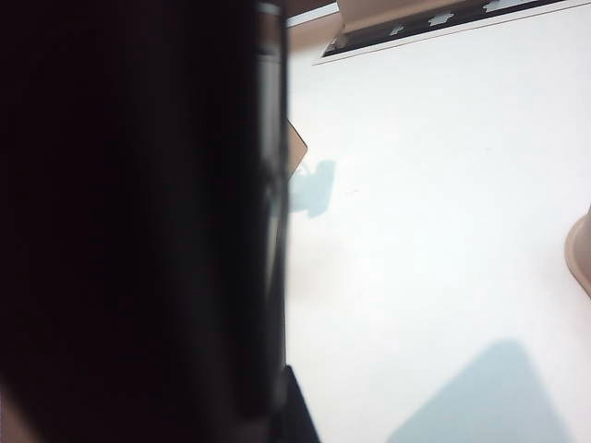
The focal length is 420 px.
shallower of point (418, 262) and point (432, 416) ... point (432, 416)
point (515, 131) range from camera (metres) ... 0.371
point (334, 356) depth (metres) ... 0.324
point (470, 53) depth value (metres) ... 0.476
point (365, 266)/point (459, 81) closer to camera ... point (365, 266)
